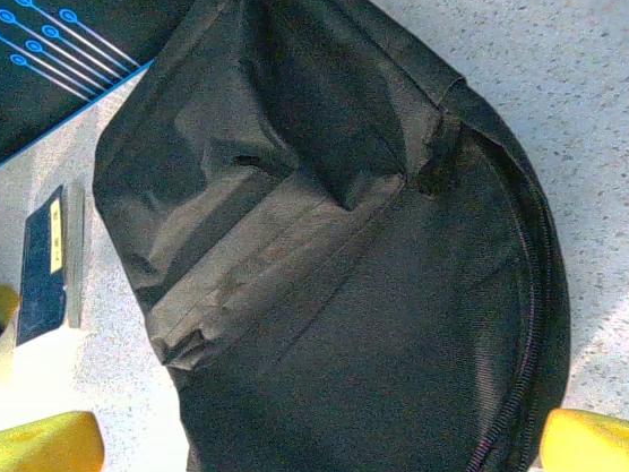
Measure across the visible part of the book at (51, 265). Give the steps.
True size ≈ 18.6 cm
Opposite edges: (48, 332), (56, 189)
Size in pixels = √((56 − 48)² + (332 − 189)²) = 143 px
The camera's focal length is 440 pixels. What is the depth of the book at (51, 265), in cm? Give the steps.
Depth = focal length × true size ÷ size in pixels = 440 × 18.6 ÷ 143 = 57.2 cm
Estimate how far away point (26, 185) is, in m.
0.662
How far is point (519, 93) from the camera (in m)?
0.293
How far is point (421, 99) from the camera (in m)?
0.252
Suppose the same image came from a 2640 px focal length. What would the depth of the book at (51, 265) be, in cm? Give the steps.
Depth = focal length × true size ÷ size in pixels = 2640 × 18.6 ÷ 143 = 343.4 cm
